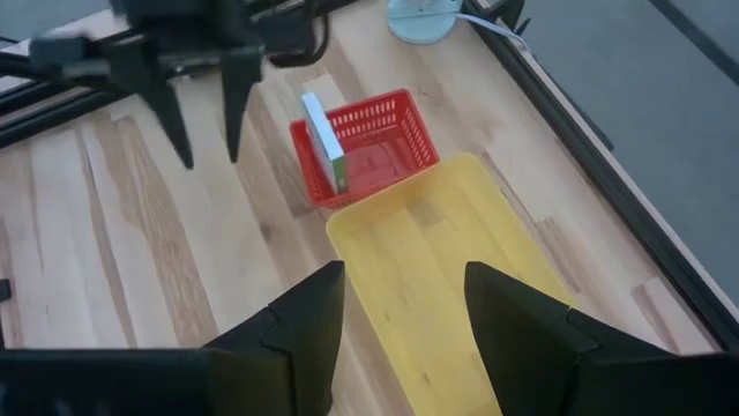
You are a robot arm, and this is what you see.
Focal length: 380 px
> Could you work out how far sideways the hand must move to line up with the shallow translucent yellow plastic tray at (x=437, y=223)? A rough figure will do.
0.07 meters right
> From fingertips to the red basket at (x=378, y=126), what's the distance? A rough figure will do.
~0.41 meters
> How far forward of the tool tip is the shallow translucent yellow plastic tray, along the tool axis? A rough figure will do.
~0.33 meters
